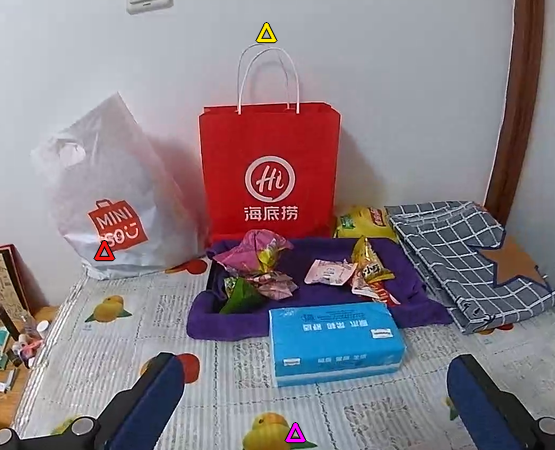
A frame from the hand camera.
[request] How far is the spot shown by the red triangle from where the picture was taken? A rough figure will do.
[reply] 21in
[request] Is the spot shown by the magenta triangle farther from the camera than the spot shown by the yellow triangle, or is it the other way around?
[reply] the spot shown by the yellow triangle
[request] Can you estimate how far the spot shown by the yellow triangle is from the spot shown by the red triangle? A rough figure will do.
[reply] 19in
